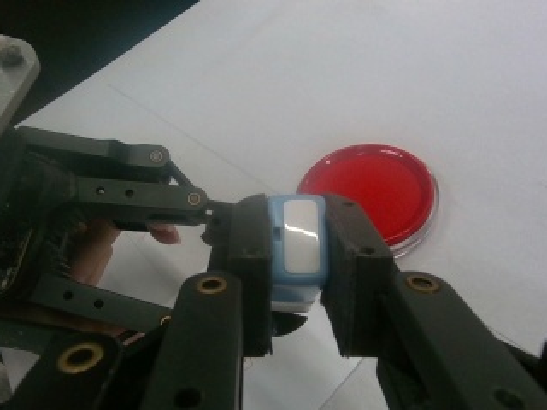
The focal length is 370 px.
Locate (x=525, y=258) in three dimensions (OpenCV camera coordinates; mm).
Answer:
(121, 26, 181)

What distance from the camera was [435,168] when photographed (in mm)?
228

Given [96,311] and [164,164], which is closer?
[96,311]

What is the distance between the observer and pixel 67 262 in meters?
0.131

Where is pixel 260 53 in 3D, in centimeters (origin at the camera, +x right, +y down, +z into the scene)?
(-1.3, -15.2, 37.2)

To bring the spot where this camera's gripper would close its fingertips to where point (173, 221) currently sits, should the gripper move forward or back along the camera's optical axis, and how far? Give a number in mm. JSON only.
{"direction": "forward", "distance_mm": 30}

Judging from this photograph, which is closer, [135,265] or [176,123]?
[135,265]

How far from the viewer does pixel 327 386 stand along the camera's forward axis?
17.1cm

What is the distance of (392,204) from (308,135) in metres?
0.097

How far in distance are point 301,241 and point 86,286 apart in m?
0.076

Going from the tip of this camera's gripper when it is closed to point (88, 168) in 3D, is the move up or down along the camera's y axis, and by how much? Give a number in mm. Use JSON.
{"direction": "up", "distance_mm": 20}

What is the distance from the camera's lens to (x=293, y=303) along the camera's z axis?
95 millimetres

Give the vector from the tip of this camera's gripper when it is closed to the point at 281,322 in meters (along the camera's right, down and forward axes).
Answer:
(-0.002, 0.034, 0.016)

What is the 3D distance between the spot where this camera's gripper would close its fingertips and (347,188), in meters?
0.117

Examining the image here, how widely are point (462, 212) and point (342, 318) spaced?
0.156 m

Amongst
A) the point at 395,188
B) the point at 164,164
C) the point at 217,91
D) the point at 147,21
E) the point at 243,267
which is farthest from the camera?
the point at 147,21

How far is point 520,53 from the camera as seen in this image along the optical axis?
0.878 ft

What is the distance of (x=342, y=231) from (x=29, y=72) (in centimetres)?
8.0

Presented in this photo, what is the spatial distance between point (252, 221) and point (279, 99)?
24.6 centimetres

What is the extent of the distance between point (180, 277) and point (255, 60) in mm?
234

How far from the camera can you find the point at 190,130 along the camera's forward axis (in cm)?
32.5

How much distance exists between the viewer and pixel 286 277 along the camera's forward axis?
87 mm

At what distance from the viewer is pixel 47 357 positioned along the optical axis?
5.4cm

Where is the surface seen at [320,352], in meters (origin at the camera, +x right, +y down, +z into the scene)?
(0.023, 0.072, 0.181)

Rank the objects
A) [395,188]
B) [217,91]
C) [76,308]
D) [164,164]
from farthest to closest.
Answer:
[217,91], [395,188], [164,164], [76,308]

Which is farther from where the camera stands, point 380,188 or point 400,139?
point 400,139

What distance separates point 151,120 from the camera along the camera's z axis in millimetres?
351
